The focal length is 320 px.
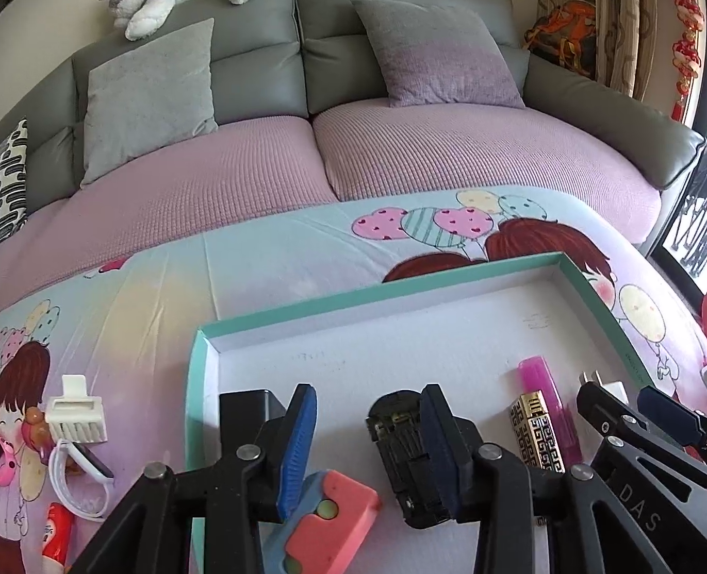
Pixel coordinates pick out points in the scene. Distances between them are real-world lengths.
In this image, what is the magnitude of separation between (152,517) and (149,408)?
179 millimetres

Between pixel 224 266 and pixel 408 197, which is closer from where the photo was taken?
pixel 224 266

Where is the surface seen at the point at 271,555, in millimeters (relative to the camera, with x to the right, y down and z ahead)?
(-42, 129, 109)

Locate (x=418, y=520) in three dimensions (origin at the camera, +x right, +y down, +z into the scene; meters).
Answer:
(0.029, 0.106, 0.114)

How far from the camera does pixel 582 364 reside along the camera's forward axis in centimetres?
18.2

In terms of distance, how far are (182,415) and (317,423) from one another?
9.9 centimetres

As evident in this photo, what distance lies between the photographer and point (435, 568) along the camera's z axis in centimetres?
11.1

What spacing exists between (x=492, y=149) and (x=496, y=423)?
1.485 feet

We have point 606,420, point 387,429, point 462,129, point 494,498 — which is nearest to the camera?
point 494,498

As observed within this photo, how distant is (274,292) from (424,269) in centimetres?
12.5

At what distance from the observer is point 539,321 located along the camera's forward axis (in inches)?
8.32

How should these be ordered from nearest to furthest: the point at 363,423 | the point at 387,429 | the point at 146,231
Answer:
1. the point at 387,429
2. the point at 363,423
3. the point at 146,231

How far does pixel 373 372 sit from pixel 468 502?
0.450 ft

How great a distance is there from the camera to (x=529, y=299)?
0.744ft

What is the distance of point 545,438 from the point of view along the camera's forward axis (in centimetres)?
13.5

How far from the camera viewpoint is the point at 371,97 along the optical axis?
0.751 metres

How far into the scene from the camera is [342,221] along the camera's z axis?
32.1 cm

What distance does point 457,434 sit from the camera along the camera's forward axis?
81 mm

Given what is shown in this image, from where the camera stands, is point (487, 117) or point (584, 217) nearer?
point (584, 217)

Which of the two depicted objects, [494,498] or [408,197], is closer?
[494,498]

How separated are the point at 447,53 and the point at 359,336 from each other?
0.781 m

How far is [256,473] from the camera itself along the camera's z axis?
0.229ft

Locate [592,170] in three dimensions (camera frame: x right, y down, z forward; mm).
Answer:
(459, -241, 459)
